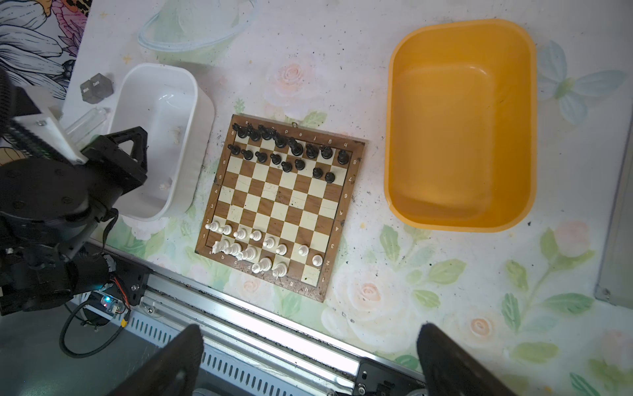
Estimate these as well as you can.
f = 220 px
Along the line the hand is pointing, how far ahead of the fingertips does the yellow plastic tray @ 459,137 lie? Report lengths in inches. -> About 10.7 in
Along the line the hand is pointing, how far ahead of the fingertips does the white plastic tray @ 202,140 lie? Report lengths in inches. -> About 13.6 in
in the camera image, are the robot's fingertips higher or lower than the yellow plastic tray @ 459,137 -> Lower
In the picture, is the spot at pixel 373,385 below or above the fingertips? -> Below
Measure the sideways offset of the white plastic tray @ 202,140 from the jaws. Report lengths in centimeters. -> 18.9 cm left
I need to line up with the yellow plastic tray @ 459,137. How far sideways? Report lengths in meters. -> 0.224 m right
